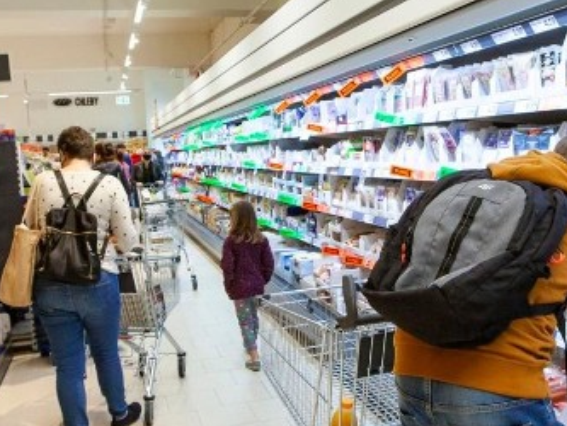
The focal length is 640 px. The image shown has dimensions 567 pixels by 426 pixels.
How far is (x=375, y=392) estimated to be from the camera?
8.61 feet

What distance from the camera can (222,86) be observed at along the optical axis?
9646 millimetres

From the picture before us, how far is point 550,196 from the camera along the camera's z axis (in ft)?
4.56

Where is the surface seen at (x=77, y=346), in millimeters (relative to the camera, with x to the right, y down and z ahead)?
(-1118, 727, 3529)

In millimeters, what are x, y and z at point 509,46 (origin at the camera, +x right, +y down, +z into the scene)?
(1264, -925, 3504)

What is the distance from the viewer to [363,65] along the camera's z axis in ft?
14.3

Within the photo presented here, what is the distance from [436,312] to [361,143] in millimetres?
3774

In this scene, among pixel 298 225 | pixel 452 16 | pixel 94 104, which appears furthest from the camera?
pixel 94 104

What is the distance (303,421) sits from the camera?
264 cm

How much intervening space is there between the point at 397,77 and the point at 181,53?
13.4 metres

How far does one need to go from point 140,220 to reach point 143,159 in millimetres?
5840

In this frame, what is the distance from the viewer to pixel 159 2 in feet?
32.6

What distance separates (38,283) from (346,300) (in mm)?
2101

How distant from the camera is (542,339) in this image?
1494 millimetres

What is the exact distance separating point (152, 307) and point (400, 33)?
98.3 inches

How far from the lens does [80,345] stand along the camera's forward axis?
3550 millimetres

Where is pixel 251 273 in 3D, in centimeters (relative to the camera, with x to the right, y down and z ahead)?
(-23, 45, 478)

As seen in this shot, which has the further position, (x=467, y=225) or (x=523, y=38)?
(x=523, y=38)

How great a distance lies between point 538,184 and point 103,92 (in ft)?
74.1

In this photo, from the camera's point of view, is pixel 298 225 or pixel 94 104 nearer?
pixel 298 225

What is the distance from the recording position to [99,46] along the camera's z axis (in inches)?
675

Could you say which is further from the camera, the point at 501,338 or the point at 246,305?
the point at 246,305

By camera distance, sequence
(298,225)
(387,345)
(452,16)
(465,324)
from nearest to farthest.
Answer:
(465,324) → (387,345) → (452,16) → (298,225)
